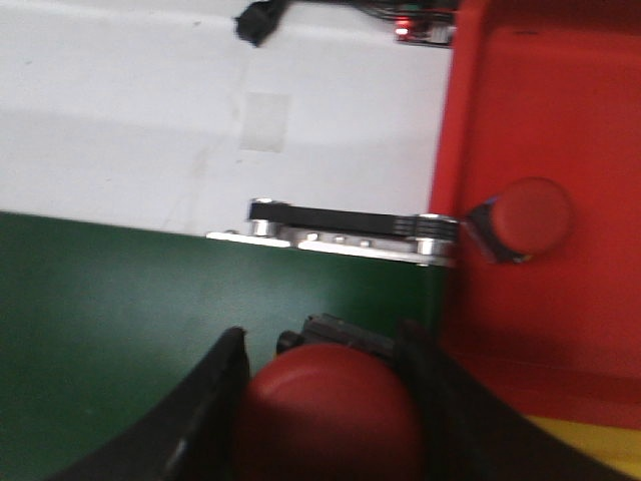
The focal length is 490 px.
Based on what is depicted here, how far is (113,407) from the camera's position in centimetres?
25.5

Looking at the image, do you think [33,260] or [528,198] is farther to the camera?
[33,260]

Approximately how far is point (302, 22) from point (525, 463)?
33.3cm

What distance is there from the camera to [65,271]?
26.5 centimetres

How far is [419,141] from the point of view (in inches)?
12.93

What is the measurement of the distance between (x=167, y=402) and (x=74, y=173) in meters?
0.310

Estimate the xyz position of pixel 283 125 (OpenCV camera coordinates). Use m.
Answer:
(-0.023, -0.071, 0.338)

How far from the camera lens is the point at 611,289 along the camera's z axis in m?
0.303

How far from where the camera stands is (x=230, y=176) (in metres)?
0.338

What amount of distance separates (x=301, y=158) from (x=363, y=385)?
0.838 feet

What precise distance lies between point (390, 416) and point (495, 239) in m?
0.206

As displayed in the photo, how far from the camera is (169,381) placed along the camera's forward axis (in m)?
0.254

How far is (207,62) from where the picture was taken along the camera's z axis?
1.143 feet

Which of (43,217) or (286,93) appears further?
(286,93)

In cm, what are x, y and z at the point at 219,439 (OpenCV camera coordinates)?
(-1.6, 3.5, 8.4)

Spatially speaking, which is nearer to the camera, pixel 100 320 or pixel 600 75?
pixel 100 320

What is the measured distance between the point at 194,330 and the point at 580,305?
9.01 inches

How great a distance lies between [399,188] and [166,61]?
0.187 meters

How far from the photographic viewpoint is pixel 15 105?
35.9 centimetres

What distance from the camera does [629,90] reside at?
0.316 meters

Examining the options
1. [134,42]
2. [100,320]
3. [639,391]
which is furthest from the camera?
[134,42]

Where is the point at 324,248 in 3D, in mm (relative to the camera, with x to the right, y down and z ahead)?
(3, 10, 253)

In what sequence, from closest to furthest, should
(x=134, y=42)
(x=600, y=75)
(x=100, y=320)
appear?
(x=100, y=320), (x=600, y=75), (x=134, y=42)
